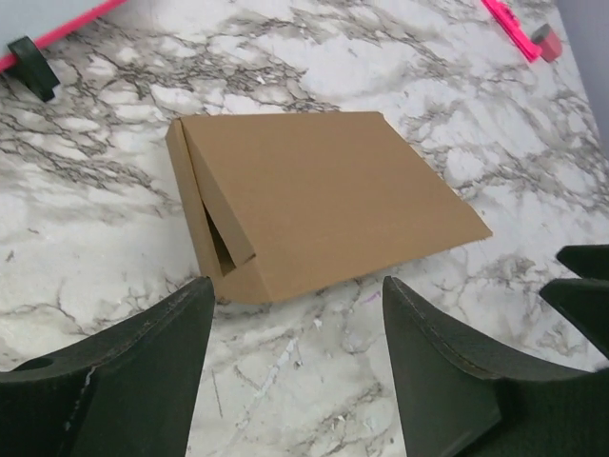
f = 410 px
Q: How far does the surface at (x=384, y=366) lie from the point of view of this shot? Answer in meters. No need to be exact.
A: It's roughly 0.36 m from the lens.
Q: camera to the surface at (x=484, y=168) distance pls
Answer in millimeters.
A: Approximately 509 mm.
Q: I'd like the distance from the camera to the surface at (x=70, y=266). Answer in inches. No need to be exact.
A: Around 10 in.
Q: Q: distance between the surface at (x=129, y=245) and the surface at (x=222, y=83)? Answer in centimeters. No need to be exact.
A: I'd say 16 cm.
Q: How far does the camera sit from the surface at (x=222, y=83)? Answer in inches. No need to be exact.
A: Roughly 14 in.
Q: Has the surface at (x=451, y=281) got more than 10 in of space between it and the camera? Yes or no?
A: yes
